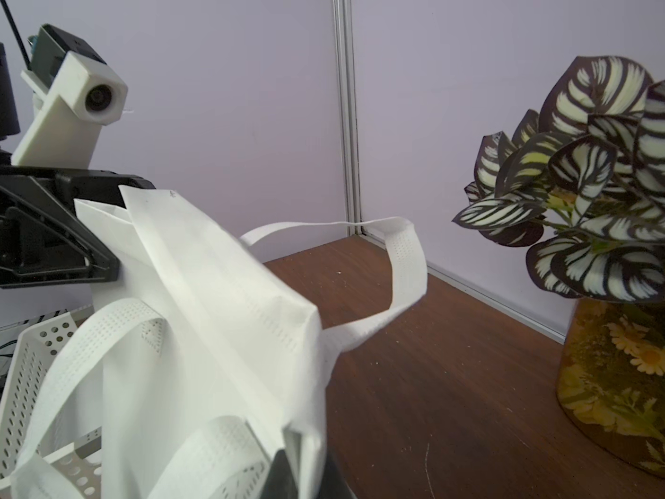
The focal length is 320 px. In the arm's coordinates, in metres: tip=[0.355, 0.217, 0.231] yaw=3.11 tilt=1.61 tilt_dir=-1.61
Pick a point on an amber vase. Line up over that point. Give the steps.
Amber vase: pixel (643, 385)
Where the gripper would land: (293, 468)
Error right in the picture ≈ 0.261 m
Error up in the picture ≈ 0.136 m
Picture right, in the arm's axes = (cos(yaw), sin(yaw)) = (cos(3.11), sin(3.11)) = (-1.000, 0.032)
Picture up, in the arm's axes = (-sin(yaw), cos(yaw)) = (-0.032, -1.000)
Move = error right × picture right + error up × picture up = 0.261 × (-1.000, 0.032) + 0.136 × (-0.032, -1.000) = (-0.265, -0.128) m
New position = tip + move = (0.355, 0.217) + (-0.265, -0.128) = (0.090, 0.089) m
Length of the move = √((-0.265)² + (-0.128)²) = 0.294 m
Lined up to begin with (within 0.02 m)? 0.294 ≥ 0.02, so no
